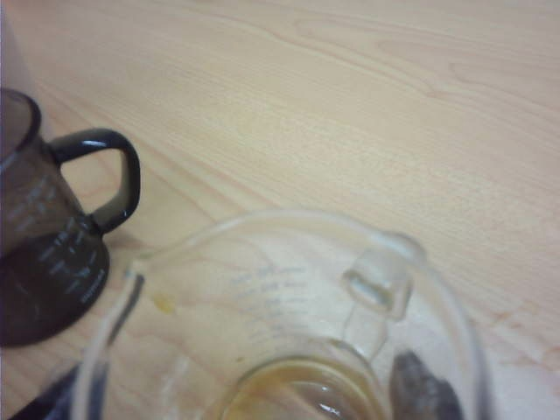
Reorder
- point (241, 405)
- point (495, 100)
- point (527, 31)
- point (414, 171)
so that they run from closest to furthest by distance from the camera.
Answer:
point (241, 405) → point (414, 171) → point (495, 100) → point (527, 31)

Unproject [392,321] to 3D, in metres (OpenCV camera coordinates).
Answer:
(0.034, 0.036, 0.128)

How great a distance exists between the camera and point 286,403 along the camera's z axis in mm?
115

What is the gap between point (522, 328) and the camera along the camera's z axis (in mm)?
125

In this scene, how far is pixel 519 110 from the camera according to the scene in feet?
0.663

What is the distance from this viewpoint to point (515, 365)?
0.118m

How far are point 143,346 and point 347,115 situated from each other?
0.146 metres

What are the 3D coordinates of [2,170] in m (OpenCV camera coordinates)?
(-0.066, -0.009, 0.094)

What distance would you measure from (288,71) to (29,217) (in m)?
0.178

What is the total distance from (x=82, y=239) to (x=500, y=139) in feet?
0.595

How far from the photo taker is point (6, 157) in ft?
0.315

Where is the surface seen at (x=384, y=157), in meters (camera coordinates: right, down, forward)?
(0.046, -0.024, 0.184)

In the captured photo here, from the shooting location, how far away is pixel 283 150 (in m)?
0.193

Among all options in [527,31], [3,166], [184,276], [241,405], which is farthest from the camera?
[527,31]

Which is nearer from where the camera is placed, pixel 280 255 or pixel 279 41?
pixel 280 255

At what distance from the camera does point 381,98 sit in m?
0.217

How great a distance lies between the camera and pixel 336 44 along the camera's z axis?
265 mm

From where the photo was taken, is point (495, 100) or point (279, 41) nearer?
point (495, 100)

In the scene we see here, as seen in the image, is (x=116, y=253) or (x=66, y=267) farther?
(x=116, y=253)

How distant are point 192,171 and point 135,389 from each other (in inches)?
3.83

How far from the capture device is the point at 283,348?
0.125 meters

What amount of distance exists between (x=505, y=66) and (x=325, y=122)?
11.7cm

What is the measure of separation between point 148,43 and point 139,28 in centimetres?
2.9
